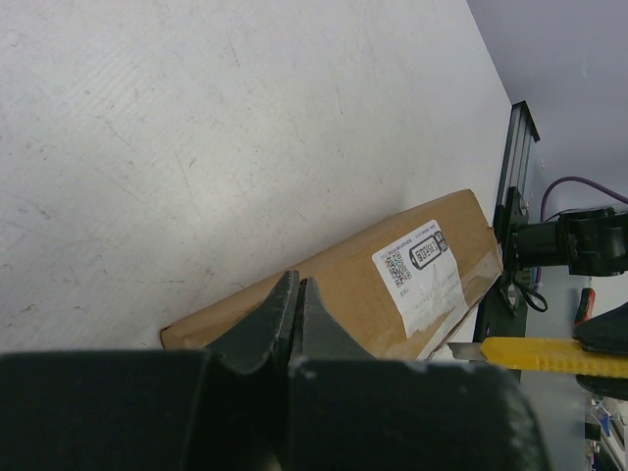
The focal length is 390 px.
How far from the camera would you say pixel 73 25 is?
175 mm

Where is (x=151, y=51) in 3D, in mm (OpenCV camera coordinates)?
(-84, -99, 200)

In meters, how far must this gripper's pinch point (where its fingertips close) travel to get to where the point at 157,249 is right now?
0.082

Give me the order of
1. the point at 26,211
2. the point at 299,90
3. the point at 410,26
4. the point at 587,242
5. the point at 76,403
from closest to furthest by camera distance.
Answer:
the point at 76,403, the point at 26,211, the point at 299,90, the point at 410,26, the point at 587,242

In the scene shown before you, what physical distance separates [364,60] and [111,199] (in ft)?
0.852

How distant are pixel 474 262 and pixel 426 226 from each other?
0.190ft

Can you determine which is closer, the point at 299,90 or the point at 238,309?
the point at 238,309

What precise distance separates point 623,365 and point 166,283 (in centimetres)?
21.8

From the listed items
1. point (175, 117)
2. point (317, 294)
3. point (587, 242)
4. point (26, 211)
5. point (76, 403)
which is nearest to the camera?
point (76, 403)

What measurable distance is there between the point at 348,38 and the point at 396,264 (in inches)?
8.88

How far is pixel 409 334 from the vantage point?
0.194m

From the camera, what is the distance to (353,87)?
12.82 inches

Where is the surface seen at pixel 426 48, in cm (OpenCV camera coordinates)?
(13.1, -22.0, 43.9)

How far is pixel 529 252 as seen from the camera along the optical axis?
524mm

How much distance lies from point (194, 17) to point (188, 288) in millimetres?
156

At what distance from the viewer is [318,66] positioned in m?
0.296

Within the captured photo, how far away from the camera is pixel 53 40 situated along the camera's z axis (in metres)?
0.168

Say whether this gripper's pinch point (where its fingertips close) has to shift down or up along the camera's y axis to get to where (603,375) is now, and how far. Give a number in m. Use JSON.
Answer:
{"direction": "down", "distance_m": 0.047}

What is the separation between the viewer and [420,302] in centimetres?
20.7

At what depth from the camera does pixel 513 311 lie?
0.521m

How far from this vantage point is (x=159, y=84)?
201mm

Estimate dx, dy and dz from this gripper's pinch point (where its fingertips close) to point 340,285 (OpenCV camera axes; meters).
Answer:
(0.018, 0.003, 0.025)

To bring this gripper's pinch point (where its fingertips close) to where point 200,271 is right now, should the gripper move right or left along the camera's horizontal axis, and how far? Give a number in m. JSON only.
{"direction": "left", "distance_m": 0.054}

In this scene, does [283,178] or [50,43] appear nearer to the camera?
[50,43]

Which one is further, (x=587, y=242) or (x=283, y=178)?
(x=587, y=242)

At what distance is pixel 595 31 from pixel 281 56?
1.891 ft

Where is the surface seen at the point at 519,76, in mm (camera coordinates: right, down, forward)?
(361, -285, 664)
